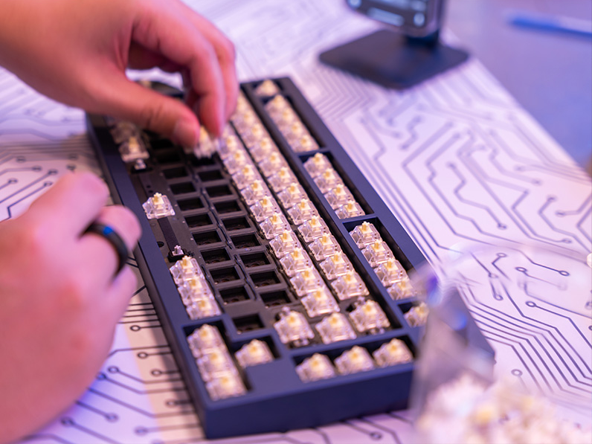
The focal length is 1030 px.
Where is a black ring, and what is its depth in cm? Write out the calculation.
Pixel: (111, 240)
Opposite edges: (96, 222), (126, 262)
Span in the image = sqrt((126 - 96)**2 + (262 - 222)**2) = 50 px
True span ~ 2.5 cm
Distance = focal length * true span / span in the image = 1030 * 2.5 / 50 = 51.5 cm
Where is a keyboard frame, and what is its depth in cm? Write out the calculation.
Pixel: (277, 375)
Opposite edges: (99, 116), (346, 416)
Span in the image = sqrt((346 - 99)**2 + (416 - 116)**2) = 389 px
True span ~ 20.3 cm
Distance = focal length * true span / span in the image = 1030 * 20.3 / 389 = 53.8 cm
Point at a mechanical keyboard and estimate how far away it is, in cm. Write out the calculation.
Pixel: (271, 265)
Opposite edges: (105, 117), (361, 414)
Span in the image = sqrt((361 - 105)**2 + (414 - 117)**2) = 392 px
True span ~ 22.2 cm
Distance = focal length * true span / span in the image = 1030 * 22.2 / 392 = 58.3 cm
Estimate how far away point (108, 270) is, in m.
0.517
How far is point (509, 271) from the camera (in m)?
0.540
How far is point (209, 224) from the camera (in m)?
0.621
